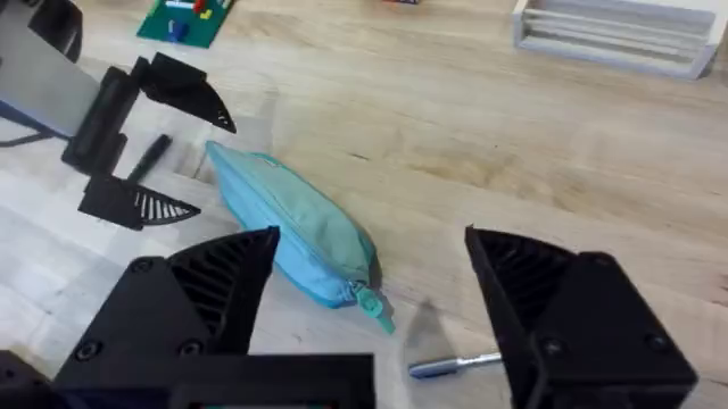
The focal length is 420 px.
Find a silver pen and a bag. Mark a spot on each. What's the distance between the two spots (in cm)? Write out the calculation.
Silver pen: pixel (456, 366), depth ≈ 37.3 cm
Bag: pixel (303, 227), depth ≈ 37.2 cm
Difference in the image plane ≈ 18.6 cm
Depth difference = 37.3 − 37.2 = 0.1 cm
Distance = √(difference in the image plane² + depth difference²) = √(18.6² + 0.1²) = 18.6 cm
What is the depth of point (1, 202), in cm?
64.3
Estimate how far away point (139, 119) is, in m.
0.62
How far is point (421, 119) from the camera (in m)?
0.48
